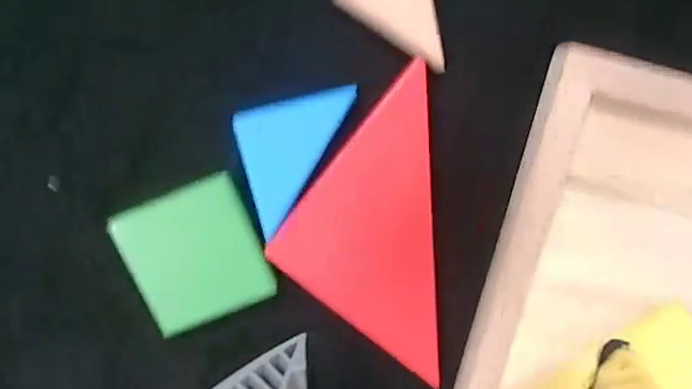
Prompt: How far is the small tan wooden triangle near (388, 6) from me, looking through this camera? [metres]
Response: 0.145 m.

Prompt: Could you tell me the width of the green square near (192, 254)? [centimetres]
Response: My estimate is 3.6 cm.

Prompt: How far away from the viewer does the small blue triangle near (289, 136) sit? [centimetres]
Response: It's about 14.9 cm away.

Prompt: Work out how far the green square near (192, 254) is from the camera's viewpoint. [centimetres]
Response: About 15.6 cm from the camera.

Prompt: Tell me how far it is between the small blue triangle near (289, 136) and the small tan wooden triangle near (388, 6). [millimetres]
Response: About 42 mm.

